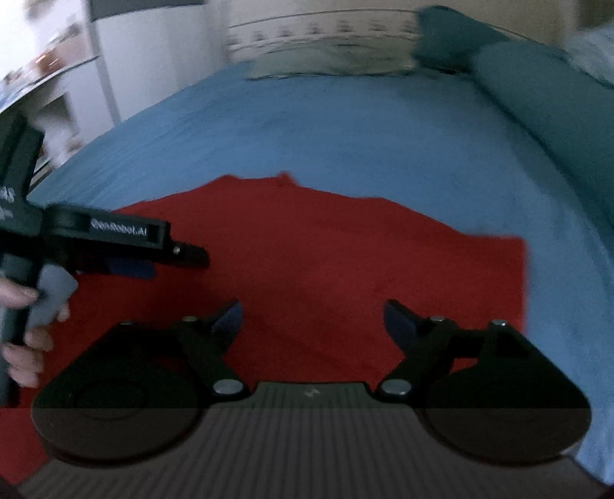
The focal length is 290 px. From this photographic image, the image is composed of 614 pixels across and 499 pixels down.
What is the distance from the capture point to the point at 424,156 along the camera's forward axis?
39.1 cm

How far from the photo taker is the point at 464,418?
0.044 m

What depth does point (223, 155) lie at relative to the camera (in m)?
0.449

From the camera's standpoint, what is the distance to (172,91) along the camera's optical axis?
108.0 cm

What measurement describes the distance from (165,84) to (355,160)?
113.5cm

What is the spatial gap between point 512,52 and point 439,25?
1.647 feet

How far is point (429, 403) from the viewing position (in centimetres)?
5.1

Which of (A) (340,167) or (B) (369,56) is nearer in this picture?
(A) (340,167)

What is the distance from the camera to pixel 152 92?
38.11 inches

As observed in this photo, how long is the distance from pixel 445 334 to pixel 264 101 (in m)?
0.751

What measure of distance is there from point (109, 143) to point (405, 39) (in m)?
1.180

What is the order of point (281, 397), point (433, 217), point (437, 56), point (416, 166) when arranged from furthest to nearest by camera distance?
point (437, 56) > point (416, 166) > point (433, 217) > point (281, 397)

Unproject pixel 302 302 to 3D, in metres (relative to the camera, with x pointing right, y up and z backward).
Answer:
(-0.006, -0.044, -0.214)

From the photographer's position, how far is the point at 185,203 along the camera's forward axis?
13.31 inches

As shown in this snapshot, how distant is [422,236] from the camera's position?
0.256 metres

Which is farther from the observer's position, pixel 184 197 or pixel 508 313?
pixel 184 197

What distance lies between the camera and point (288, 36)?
3.639 ft

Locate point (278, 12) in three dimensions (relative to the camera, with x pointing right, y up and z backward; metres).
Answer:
(-0.153, 1.114, -1.032)

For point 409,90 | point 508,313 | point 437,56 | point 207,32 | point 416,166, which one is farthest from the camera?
point 207,32

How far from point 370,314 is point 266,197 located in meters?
0.190

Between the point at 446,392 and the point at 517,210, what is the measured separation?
32.6 centimetres

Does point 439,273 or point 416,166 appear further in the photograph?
point 416,166

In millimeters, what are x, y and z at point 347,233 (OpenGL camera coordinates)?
(35, 10, -267)
